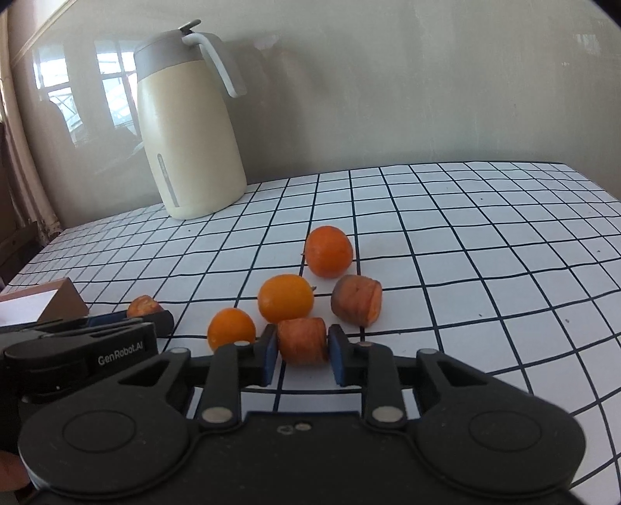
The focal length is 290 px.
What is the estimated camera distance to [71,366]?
84 mm

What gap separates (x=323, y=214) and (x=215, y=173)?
0.162 m

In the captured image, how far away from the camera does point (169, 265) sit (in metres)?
0.295

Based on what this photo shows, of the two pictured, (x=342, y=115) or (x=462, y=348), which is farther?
(x=342, y=115)

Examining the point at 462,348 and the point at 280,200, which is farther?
the point at 280,200

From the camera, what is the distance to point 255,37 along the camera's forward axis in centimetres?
35.1

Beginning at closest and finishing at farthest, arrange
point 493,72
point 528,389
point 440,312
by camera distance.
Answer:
point 528,389
point 440,312
point 493,72

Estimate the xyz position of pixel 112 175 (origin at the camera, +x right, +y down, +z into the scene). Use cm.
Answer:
(-41.6, -19.3, 51.0)

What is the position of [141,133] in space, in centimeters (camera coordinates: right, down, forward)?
(-23.0, -18.5, 33.4)

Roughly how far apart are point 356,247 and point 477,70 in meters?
0.387

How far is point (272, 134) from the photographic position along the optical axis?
442mm

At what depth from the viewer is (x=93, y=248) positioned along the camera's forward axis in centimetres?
39.8

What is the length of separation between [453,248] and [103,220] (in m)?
0.634

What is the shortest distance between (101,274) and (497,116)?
65.3cm

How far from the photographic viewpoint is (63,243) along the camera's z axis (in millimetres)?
471

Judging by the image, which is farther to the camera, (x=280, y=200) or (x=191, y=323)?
(x=280, y=200)

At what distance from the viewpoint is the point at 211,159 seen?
35.4 cm

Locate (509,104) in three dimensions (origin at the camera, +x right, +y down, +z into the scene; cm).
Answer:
(35.0, -27.2, 34.6)

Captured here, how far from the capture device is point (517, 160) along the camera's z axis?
0.389m

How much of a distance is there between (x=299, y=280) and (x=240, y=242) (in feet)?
0.456

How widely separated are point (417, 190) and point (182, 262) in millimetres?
288

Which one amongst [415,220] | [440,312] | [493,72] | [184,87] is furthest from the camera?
[493,72]

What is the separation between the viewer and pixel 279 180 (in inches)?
17.71
